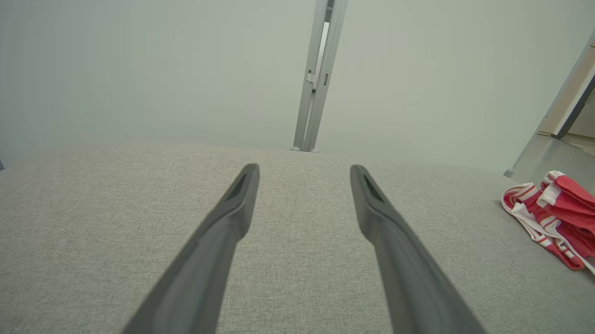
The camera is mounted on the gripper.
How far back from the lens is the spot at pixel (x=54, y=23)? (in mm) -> The depth is 558 millimetres.
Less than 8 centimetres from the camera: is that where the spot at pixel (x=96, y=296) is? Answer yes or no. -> No
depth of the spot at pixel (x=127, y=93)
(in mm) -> Roughly 667 millimetres from the viewpoint.
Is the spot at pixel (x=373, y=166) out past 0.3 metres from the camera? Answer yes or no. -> Yes
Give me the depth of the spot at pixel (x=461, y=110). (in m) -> Somewhere near 0.831 metres.
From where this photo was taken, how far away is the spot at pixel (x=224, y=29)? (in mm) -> Somewhere near 625 millimetres.
